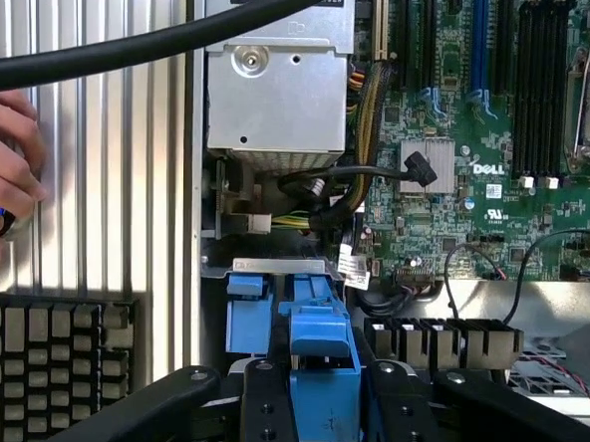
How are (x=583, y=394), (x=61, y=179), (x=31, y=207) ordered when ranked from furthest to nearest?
(x=61, y=179) → (x=31, y=207) → (x=583, y=394)

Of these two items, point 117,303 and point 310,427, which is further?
point 117,303

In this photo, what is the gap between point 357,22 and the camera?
12.59 inches

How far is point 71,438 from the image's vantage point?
75 millimetres

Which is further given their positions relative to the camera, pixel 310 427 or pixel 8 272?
pixel 8 272

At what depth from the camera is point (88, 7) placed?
0.335 m

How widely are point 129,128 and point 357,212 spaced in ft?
0.699

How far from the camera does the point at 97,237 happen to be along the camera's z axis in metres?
0.344

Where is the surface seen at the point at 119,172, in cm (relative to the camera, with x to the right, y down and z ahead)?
(-15.5, -4.2, 34.1)

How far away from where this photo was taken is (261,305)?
0.625 ft

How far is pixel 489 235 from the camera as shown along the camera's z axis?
1.077 ft

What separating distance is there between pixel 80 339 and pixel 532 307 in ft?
1.274

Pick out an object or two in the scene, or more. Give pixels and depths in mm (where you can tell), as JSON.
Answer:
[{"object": "disk", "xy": [321, 329], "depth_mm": 119}, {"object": "slatted table", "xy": [99, 135], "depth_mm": 340}, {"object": "green motherboard", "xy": [466, 115], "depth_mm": 329}, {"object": "silver heatsink", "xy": [442, 175]}]

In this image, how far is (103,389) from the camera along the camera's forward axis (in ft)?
1.021

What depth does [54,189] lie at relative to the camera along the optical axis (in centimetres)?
34.1

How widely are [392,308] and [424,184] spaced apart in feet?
0.353

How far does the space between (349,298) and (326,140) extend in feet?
0.620

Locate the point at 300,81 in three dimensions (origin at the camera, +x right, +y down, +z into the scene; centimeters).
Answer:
(0.2, -6.3, 17.7)
